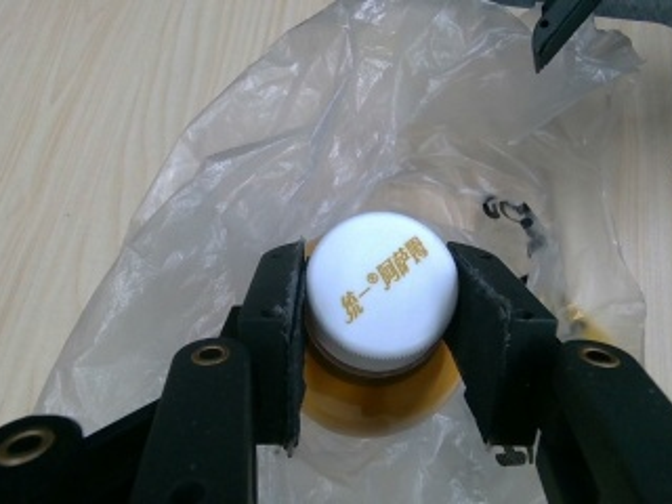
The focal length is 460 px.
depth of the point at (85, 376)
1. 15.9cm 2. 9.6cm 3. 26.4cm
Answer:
1.
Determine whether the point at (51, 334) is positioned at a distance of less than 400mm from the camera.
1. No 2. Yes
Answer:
2.
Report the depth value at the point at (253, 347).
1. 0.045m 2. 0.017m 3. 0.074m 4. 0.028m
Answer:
3.
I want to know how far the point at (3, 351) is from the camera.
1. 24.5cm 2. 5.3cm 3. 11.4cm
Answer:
1.
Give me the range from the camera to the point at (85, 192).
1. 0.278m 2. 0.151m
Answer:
1.
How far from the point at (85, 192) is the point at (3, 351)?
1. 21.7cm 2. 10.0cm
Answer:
2.
